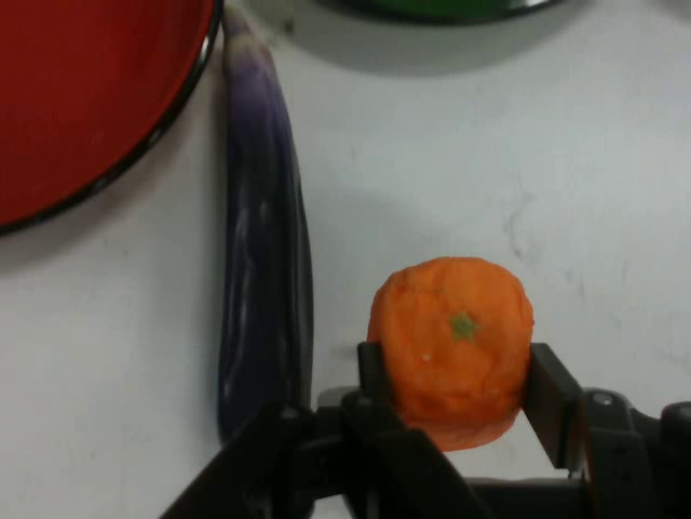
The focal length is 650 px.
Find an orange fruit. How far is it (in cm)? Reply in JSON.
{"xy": [454, 346], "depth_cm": 16.8}
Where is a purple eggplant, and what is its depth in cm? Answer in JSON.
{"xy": [265, 281], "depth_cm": 26.6}
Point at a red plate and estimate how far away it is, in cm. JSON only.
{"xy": [76, 97], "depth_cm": 32.4}
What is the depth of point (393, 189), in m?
0.309
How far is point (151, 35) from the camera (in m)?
0.327
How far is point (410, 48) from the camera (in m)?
0.324
